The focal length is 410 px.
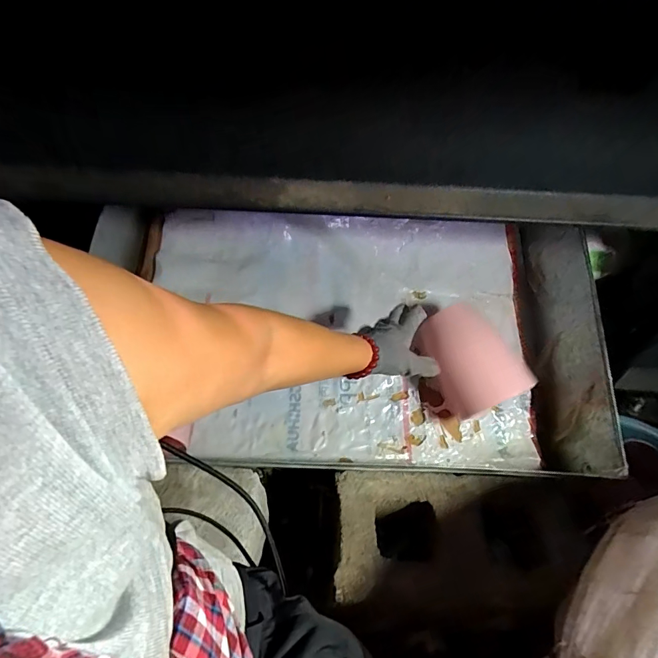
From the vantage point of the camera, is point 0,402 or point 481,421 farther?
point 481,421

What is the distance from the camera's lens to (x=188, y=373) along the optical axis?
0.232 metres

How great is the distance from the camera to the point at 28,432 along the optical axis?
0.122m

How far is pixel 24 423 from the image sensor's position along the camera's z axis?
121 mm

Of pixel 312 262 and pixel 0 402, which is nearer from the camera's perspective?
pixel 0 402

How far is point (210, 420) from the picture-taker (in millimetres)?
754

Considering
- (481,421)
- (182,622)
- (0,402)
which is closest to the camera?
(0,402)

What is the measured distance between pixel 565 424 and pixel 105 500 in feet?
2.587

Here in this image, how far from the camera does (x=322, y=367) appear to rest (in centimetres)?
45.4

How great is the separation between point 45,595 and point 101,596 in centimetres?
2.3

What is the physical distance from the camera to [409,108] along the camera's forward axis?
23.89 inches

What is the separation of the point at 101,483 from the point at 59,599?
4.7 cm

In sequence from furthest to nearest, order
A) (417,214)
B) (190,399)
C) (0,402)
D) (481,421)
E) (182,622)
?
(481,421), (417,214), (182,622), (190,399), (0,402)

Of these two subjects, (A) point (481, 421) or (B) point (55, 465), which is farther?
(A) point (481, 421)

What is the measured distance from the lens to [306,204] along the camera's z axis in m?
0.575

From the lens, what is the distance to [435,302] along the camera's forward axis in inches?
34.11

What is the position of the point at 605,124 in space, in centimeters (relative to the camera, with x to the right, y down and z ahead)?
(35.4, -26.3, 53.0)

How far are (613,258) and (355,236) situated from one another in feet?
1.745

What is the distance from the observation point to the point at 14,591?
5.25 inches

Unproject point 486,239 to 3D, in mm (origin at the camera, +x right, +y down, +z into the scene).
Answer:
(348, -198, 910)

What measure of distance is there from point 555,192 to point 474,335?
0.290m

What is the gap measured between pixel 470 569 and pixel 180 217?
881 millimetres

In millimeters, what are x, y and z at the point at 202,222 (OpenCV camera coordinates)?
(-290, -244, 946)
